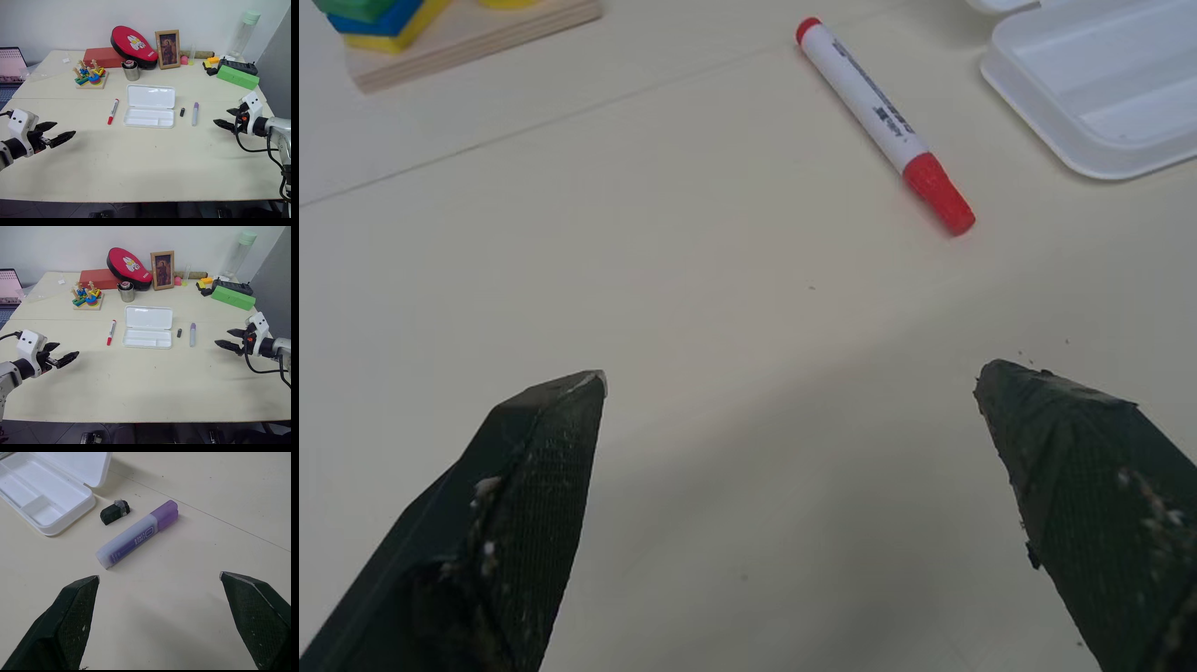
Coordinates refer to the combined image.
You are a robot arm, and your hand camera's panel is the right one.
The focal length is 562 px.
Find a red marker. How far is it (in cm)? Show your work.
Pixel: (887, 124)
Endpoints: (871, 137), (899, 114)
Apparent size = √((899 - 871)² + (137 - 114)²) = 36 px
Actual size ≈ 1.4 cm
Distance = focal length · actual size / apparent size = 562 · 1.4 / 36 = 21.9 cm
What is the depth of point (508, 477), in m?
0.064
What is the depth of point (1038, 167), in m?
0.210
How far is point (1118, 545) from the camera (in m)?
0.066
